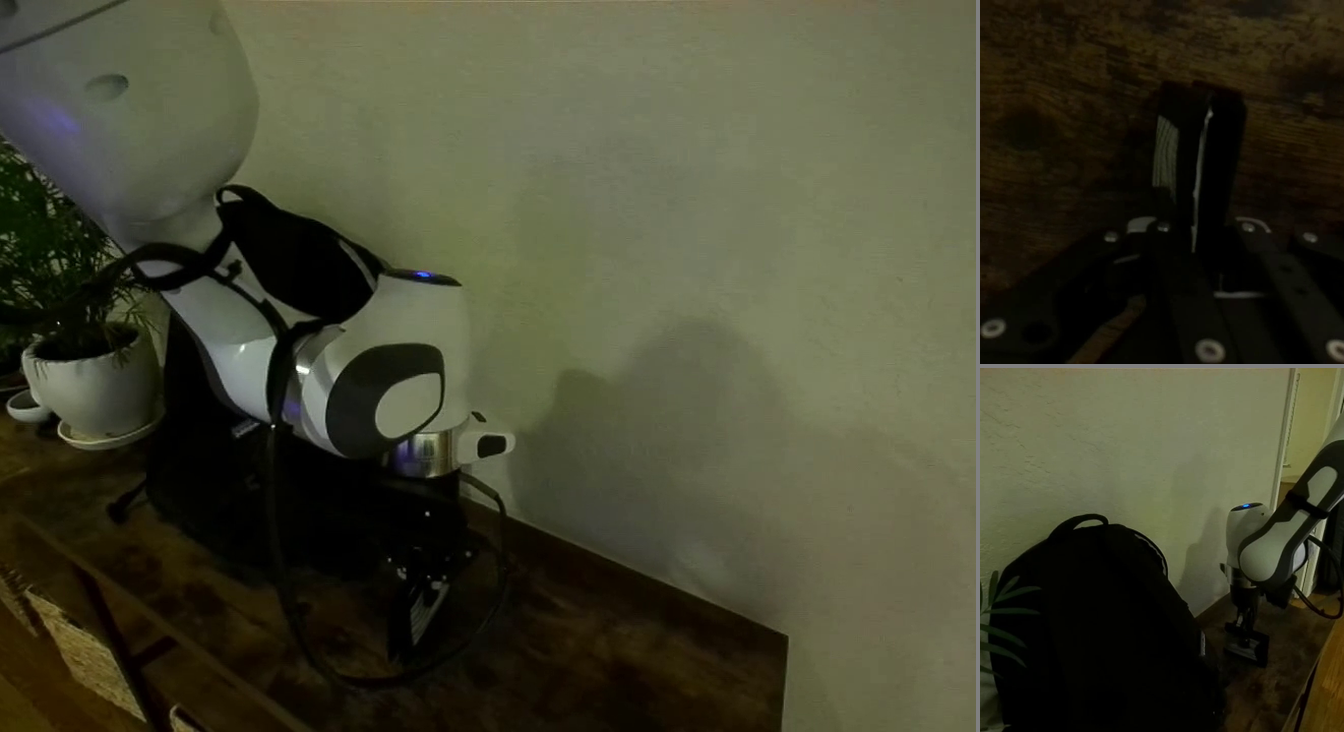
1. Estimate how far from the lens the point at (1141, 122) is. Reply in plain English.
The depth of the point at (1141, 122) is 0.212 m.
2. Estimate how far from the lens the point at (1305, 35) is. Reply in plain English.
The depth of the point at (1305, 35) is 0.209 m.
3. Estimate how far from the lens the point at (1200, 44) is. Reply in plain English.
The depth of the point at (1200, 44) is 0.204 m.
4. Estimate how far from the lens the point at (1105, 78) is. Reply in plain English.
The depth of the point at (1105, 78) is 0.204 m.
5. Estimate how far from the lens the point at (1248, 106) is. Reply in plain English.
The depth of the point at (1248, 106) is 0.215 m.
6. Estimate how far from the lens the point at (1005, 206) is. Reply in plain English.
The depth of the point at (1005, 206) is 0.216 m.
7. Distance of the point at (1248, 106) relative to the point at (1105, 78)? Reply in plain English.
The straight-line distance between the point at (1105, 78) and the point at (1248, 106) is 0.081 m.
